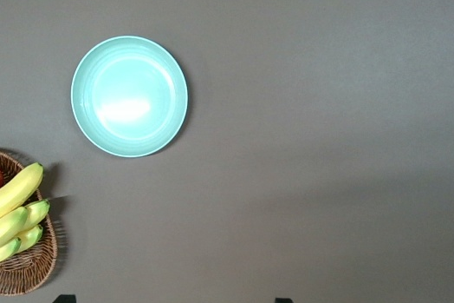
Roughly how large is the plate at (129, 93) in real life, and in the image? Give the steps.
Physical size ≈ 19.8 cm
Edges: (129, 36), (129, 156)
Apparent size = 156 - 36 = 120 px
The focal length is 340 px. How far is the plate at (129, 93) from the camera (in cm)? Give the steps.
Distance = focal length · physical size / apparent size = 340 · 19.8 / 120 = 56.1 cm
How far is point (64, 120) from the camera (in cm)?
59.4
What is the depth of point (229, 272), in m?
0.64
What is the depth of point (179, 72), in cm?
55.3
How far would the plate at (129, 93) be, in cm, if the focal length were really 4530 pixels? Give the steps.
Distance = focal length · physical size / apparent size = 4530 · 19.8 / 120 = 747.5 cm
